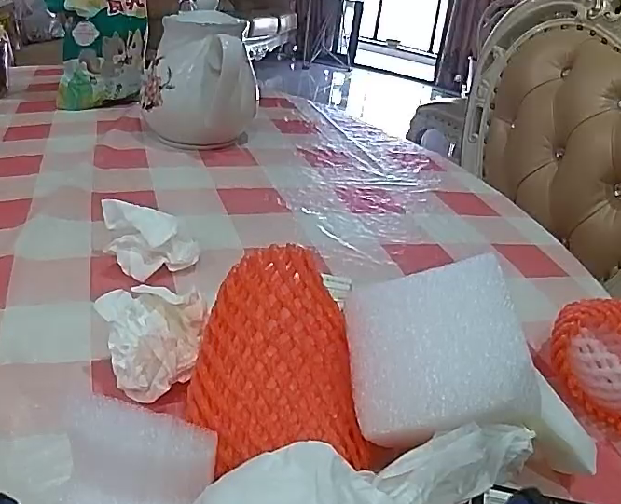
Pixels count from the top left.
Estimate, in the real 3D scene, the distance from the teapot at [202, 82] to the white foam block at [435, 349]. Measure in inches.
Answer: 16.9 in
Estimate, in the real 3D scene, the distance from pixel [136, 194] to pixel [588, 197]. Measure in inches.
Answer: 23.5 in
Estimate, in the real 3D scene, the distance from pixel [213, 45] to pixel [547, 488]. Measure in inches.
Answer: 19.1 in
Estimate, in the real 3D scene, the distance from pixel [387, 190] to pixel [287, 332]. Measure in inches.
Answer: 14.2 in
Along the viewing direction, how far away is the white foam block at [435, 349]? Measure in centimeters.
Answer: 20.9 cm
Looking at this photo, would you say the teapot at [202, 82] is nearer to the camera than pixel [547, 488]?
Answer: no
